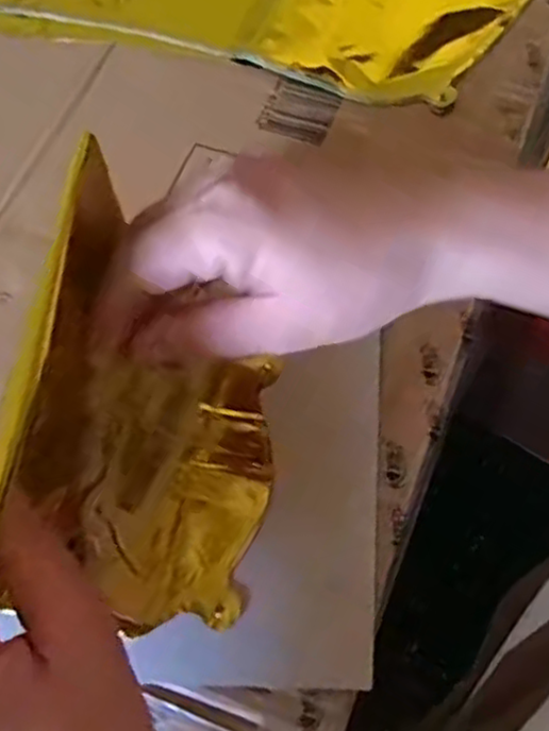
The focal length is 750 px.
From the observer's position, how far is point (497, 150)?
1.291 ft

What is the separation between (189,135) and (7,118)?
100 mm

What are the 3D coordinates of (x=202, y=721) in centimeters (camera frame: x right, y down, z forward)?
(-2.6, 13.7, 29.9)

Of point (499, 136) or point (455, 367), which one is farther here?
point (499, 136)

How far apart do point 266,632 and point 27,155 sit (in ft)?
0.897

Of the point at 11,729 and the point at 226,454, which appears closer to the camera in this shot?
the point at 11,729

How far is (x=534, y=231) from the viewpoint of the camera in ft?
0.856

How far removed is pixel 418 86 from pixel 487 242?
19.8 cm

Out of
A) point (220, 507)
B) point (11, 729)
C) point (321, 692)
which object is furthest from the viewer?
point (220, 507)

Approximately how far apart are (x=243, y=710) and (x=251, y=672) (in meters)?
0.014

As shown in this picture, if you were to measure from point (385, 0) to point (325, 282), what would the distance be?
0.918 feet

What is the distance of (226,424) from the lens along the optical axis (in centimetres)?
34.2

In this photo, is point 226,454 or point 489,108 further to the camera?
point 489,108

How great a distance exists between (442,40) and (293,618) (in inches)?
12.88

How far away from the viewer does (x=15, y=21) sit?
1.519 feet

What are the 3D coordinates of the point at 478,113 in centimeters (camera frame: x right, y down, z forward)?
(11.5, -14.2, 40.2)

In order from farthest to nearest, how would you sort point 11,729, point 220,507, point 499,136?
point 499,136
point 220,507
point 11,729

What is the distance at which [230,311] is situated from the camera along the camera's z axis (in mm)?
256

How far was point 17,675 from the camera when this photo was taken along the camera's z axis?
8.34 inches

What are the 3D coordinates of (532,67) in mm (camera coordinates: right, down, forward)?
(150, -174, 413)

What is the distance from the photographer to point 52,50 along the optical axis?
44.4 cm

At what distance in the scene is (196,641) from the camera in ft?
1.015

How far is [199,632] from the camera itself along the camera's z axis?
0.311 metres
